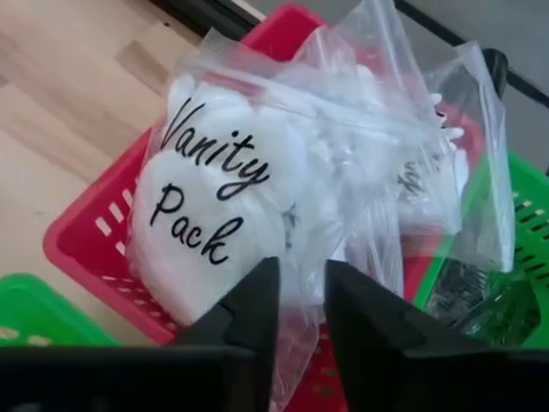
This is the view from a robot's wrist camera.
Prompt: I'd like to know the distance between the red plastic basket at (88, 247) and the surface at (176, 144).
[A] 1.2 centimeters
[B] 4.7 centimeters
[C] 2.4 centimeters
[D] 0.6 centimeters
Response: [B]

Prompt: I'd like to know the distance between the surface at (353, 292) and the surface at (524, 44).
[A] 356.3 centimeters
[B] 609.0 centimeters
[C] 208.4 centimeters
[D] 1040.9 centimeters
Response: [C]

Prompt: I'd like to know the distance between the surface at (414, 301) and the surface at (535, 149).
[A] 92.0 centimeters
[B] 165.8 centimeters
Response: [B]

